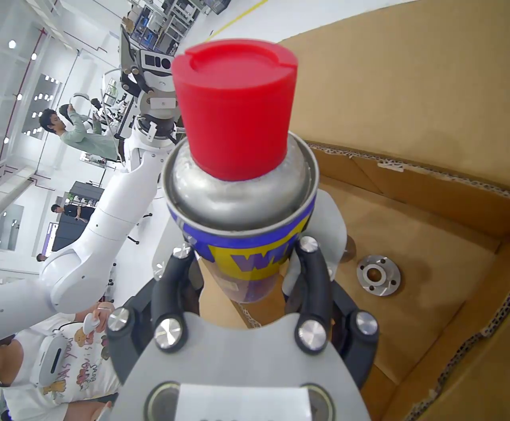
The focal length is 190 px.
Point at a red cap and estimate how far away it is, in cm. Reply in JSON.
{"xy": [234, 88], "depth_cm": 4.3}
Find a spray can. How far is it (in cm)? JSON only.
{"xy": [241, 181], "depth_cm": 6.5}
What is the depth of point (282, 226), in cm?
6.8
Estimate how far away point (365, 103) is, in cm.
15.9
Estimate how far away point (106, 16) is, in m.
4.614
